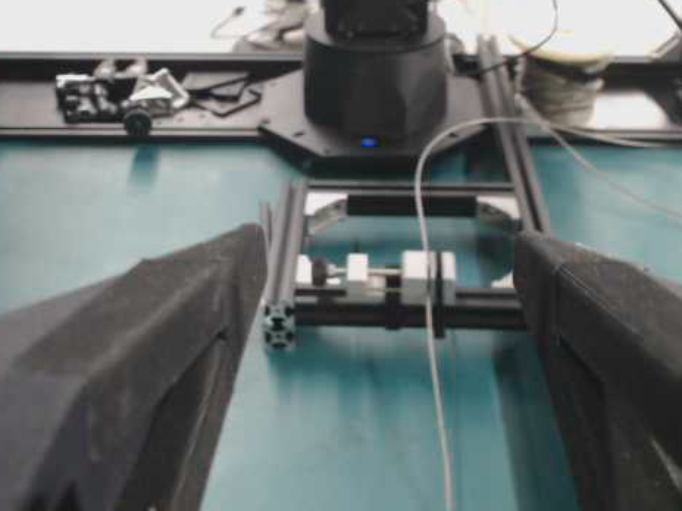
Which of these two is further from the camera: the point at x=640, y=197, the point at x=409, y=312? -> the point at x=640, y=197
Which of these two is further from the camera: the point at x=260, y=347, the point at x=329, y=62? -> the point at x=329, y=62
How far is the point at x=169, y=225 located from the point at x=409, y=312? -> About 221 mm, straight-line.
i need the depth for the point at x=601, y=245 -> It's 672 mm away.
